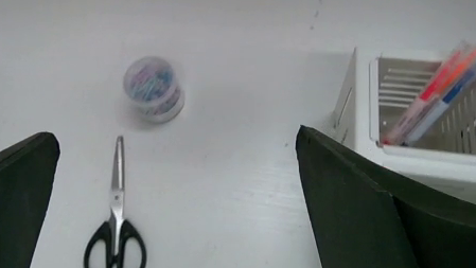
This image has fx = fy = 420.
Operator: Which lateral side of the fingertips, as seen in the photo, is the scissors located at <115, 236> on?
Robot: left
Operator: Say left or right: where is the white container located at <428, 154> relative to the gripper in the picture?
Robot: right
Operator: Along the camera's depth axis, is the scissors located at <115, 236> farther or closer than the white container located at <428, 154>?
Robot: farther
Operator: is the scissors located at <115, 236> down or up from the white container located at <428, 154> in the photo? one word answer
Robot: down
